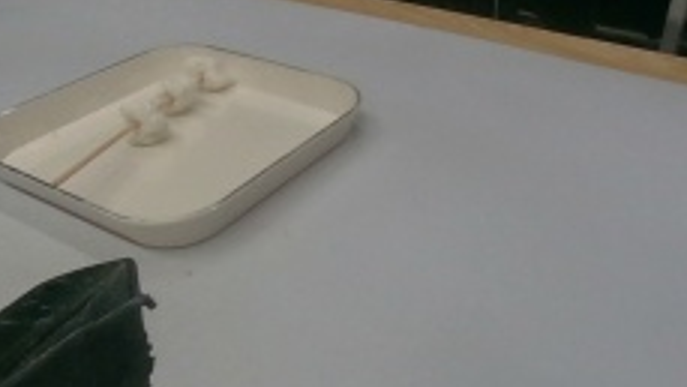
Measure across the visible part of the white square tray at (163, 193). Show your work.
True span ≈ 15.6 cm
Edge pixels: (45, 200), (329, 78)
Span in pixels = √((329 - 45)² + (200 - 78)²) = 309 px
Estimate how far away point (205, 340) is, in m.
0.23
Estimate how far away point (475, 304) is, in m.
0.24
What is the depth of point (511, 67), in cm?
41.4
